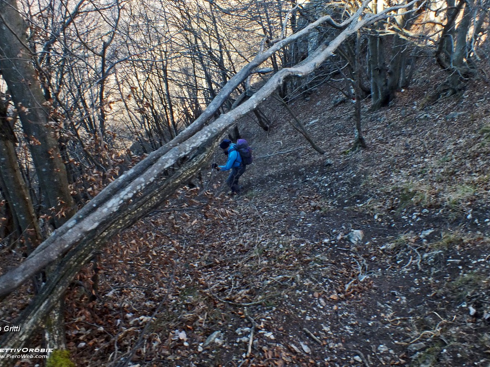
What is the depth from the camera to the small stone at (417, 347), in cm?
344.1
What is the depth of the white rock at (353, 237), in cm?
566.8
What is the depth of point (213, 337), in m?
3.713
